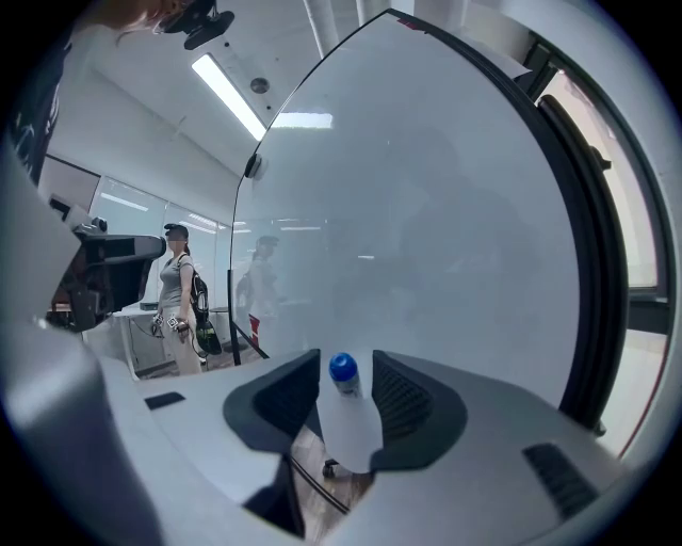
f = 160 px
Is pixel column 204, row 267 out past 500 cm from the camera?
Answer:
No.
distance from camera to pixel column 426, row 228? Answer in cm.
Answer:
The camera is 12.7 cm from pixel column 426, row 228.
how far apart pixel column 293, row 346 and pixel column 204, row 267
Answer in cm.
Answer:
About 315.9 cm, straight-line.
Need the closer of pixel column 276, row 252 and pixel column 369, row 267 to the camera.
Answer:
Pixel column 369, row 267 is the nearer one.
